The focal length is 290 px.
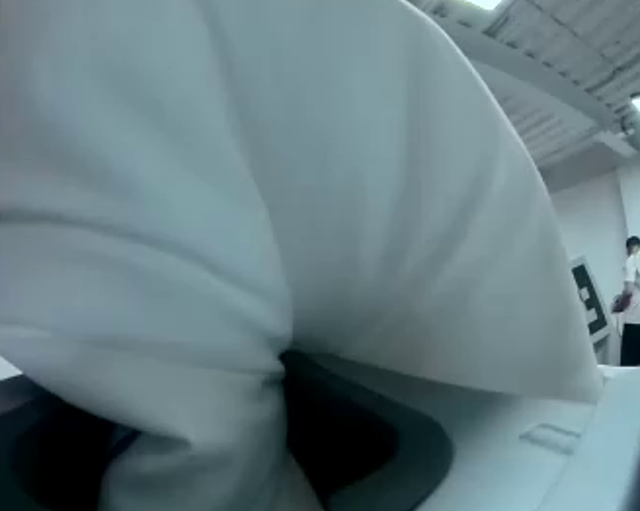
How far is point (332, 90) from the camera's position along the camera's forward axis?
70mm

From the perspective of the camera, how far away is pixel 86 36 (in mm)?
36

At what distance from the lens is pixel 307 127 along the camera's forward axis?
0.231 feet

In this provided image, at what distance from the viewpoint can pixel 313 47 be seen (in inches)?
2.53

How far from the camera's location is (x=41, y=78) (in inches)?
1.35

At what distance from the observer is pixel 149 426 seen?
52 millimetres

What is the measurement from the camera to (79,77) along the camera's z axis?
0.125 feet

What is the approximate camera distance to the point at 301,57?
6.4cm

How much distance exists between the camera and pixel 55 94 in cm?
3.6
